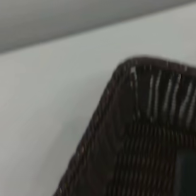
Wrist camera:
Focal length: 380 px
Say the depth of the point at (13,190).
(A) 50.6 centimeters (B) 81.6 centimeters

A

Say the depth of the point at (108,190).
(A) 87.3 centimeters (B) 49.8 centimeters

B

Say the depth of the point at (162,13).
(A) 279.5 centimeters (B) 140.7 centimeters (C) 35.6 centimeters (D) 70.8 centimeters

D

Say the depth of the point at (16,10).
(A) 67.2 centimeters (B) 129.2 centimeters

A

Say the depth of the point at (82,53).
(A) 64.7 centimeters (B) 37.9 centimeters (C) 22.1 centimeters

A

